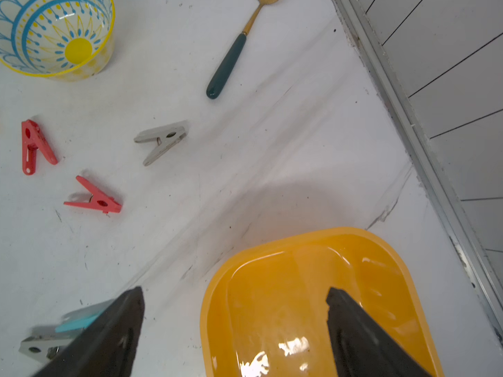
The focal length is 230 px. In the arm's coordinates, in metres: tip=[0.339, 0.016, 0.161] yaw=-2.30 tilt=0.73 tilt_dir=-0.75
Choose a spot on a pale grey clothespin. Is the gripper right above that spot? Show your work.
Pale grey clothespin: at (161, 140)
Spot straight below the gripper: (235, 263)
Error right in the image: about -0.081 m
Error up in the image: about 0.118 m
Image right, in the arm's axes = (cos(yaw), sin(yaw)) = (cos(-2.30), sin(-2.30)) = (-0.666, -0.746)
Image up, in the arm's axes = (-sin(yaw), cos(yaw)) = (0.746, -0.666)
Move = error right * image right + error up * image up = -0.081 * (-0.666, -0.746) + 0.118 * (0.746, -0.666) = (0.142, -0.018) m
New position = tip + move = (0.339, 0.016) + (0.142, -0.018) = (0.481, -0.002) m
Distance to move = sqrt(0.142^2 + (-0.018)^2) = 0.143 m
Lined up (within 0.02 m)? 0.143 >= 0.02, so no
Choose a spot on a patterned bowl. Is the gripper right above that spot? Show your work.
Patterned bowl: at (50, 20)
Spot straight below the gripper: (235, 263)
Error right in the image: about -0.211 m
Error up in the image: about 0.244 m
Image right, in the arm's axes = (cos(yaw), sin(yaw)) = (cos(-2.30), sin(-2.30)) = (-0.666, -0.746)
Image up, in the arm's axes = (-sin(yaw), cos(yaw)) = (0.746, -0.666)
Move = error right * image right + error up * image up = -0.211 * (-0.666, -0.746) + 0.244 * (0.746, -0.666) = (0.323, -0.005) m
New position = tip + move = (0.339, 0.016) + (0.323, -0.005) = (0.662, 0.011) m
Distance to move = sqrt(0.323^2 + (-0.005)^2) = 0.323 m
Lined up (within 0.02 m)? 0.323 >= 0.02, so no
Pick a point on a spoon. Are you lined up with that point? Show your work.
Spoon: at (245, 30)
Spot straight below the gripper: (235, 263)
Error right in the image: about 0.011 m
Error up in the image: about 0.255 m
Image right, in the arm's axes = (cos(yaw), sin(yaw)) = (cos(-2.30), sin(-2.30)) = (-0.666, -0.746)
Image up, in the arm's axes = (-sin(yaw), cos(yaw)) = (0.746, -0.666)
Move = error right * image right + error up * image up = 0.011 * (-0.666, -0.746) + 0.255 * (0.746, -0.666) = (0.183, -0.178) m
New position = tip + move = (0.339, 0.016) + (0.183, -0.178) = (0.522, -0.162) m
Distance to move = sqrt(0.183^2 + (-0.178)^2) = 0.255 m
Lined up (within 0.02 m)? 0.255 >= 0.02, so no
